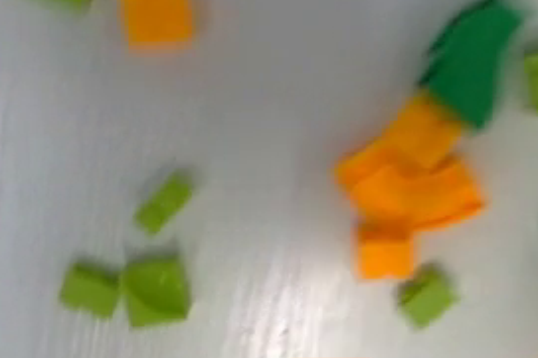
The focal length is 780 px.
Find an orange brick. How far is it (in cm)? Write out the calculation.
Position in the image: (157, 4)
Edges: (121, 13), (192, 7)
Span in the image = √((192 - 121)² + (13 - 7)²) = 71 px
Real span ≈ 1.7 cm
Distance = focal length · real span / span in the image = 780 · 1.7 / 71 = 18.7 cm
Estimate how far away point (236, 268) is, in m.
0.223
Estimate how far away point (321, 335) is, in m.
0.232
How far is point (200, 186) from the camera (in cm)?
21.5
